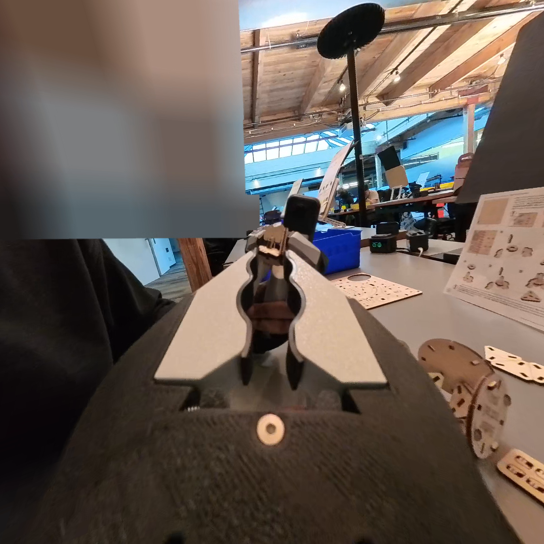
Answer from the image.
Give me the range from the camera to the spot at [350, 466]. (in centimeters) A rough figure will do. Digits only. 4
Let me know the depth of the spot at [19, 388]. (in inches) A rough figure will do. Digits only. 7
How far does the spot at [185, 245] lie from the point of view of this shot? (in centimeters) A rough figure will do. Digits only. 199
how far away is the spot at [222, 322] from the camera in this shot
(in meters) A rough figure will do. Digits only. 0.08
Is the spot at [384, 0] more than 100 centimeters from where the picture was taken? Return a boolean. True
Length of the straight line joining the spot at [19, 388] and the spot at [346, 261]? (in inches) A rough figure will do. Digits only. 24
